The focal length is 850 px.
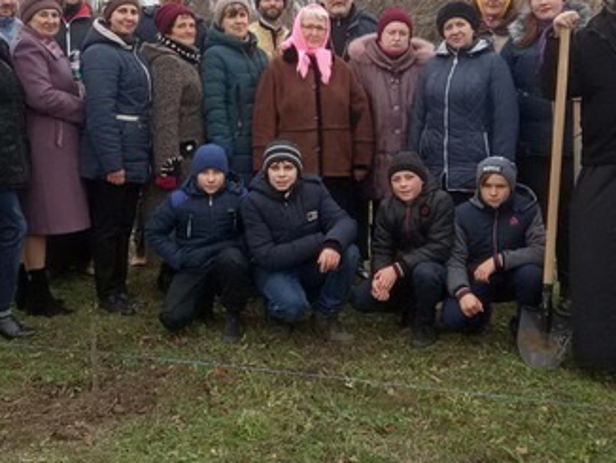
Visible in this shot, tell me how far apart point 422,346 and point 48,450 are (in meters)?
2.21

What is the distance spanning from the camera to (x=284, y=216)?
192 inches

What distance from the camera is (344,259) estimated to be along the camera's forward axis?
4.95m

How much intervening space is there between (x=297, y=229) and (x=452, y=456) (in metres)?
1.72

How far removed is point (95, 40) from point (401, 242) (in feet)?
7.34

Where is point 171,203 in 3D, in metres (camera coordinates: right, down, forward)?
(-0.81, -0.17, 5.02)

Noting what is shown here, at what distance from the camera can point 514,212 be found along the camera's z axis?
4939 mm

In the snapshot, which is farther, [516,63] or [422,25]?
[422,25]

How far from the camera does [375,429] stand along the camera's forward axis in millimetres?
3844

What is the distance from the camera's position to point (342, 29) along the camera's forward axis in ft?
19.6

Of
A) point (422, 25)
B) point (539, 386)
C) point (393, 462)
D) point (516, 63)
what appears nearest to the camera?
point (393, 462)

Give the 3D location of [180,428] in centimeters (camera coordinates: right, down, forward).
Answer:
(-56, 85, 379)

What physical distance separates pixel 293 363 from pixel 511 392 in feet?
3.70

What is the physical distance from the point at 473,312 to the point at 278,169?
134cm

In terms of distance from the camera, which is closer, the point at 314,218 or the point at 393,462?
the point at 393,462

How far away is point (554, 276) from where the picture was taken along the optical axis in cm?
504

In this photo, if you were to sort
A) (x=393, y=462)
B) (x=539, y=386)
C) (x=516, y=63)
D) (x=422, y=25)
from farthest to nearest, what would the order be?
(x=422, y=25) > (x=516, y=63) > (x=539, y=386) > (x=393, y=462)

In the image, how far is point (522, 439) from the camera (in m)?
3.80

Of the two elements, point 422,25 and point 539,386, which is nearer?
point 539,386

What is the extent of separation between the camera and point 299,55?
16.9 feet

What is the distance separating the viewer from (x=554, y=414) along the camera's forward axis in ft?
13.2

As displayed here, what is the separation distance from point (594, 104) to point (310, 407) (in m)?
2.15

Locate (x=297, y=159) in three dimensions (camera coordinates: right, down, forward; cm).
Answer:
(-6, -42, 486)
